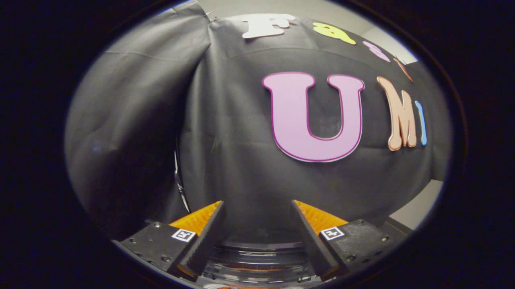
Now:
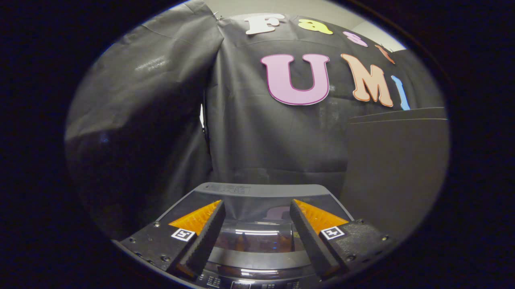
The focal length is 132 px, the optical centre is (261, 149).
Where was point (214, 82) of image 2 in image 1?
[187, 125]
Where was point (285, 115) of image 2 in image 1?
[295, 176]
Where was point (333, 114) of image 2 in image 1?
[357, 171]
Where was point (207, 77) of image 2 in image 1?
[176, 115]
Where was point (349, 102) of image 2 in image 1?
[378, 153]
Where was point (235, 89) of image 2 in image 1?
[223, 131]
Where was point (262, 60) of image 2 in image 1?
[265, 81]
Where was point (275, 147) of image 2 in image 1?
[277, 214]
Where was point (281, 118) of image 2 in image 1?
[290, 180]
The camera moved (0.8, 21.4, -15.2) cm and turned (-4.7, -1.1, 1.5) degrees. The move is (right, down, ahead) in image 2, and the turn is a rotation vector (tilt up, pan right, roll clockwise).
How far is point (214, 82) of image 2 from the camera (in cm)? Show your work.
In image 1: (187, 125)
Lens distortion: too large to triangulate
Estimated depth: about 42.2 cm
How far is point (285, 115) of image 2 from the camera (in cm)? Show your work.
In image 1: (295, 176)
Lens distortion: too large to triangulate
Estimated depth: about 51.0 cm
